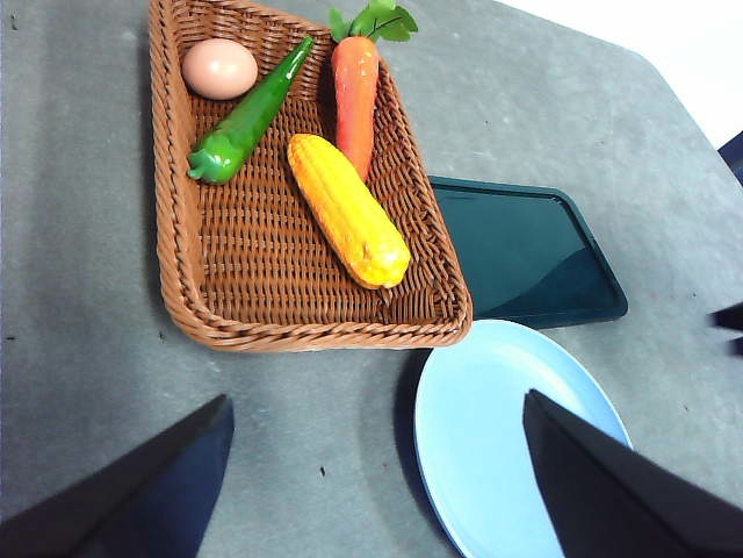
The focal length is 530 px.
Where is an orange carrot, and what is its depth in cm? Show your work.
Position in the image: (356, 88)
Edge pixels: (337, 108), (374, 108)
Apparent size = 374 - 337 = 37 px
Physical size ≈ 3.1 cm
Distance = focal length * physical size / apparent size = 530 * 3.1 / 37 = 44.4 cm
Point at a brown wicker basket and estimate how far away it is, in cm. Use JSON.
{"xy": [314, 337], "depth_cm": 28.7}
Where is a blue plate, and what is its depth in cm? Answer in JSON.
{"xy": [488, 429], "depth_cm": 38.8}
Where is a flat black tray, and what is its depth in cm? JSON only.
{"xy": [523, 250], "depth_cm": 53.0}
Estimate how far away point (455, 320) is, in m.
0.348
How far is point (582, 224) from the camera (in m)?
0.601
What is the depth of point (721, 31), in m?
1.058
